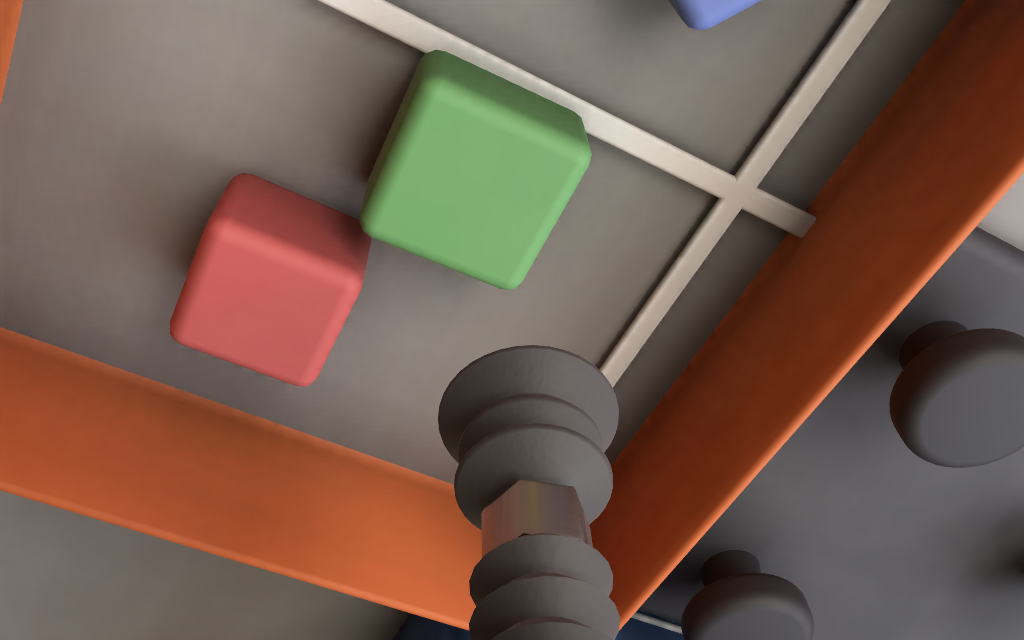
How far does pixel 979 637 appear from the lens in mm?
291

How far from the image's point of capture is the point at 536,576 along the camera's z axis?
0.301ft

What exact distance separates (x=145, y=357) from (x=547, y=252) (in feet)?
0.347

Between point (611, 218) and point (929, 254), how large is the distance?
0.231 ft

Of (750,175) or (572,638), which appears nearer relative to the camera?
(572,638)

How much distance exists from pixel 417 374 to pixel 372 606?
9.3 centimetres

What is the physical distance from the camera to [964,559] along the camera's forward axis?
270 millimetres

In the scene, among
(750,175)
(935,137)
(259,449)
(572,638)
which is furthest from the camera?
(259,449)

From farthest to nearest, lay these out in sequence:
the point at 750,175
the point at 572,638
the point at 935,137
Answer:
the point at 750,175 > the point at 935,137 > the point at 572,638

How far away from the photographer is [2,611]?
0.279 meters

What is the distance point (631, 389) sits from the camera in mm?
240

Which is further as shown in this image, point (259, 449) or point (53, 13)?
point (259, 449)

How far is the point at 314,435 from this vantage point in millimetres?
244

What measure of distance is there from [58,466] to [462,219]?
0.350 feet

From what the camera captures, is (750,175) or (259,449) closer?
(750,175)

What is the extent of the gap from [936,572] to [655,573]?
11.2 cm

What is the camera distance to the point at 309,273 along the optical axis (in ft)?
0.609

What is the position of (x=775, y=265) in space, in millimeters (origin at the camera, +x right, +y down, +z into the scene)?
(64, -13, 217)

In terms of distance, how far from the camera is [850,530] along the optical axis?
261 mm

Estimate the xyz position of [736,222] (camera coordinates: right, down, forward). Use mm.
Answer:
(53, -23, 213)

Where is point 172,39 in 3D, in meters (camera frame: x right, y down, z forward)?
(-0.070, -0.058, 0.185)

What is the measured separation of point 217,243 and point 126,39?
0.154 ft

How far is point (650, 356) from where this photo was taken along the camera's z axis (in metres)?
0.234
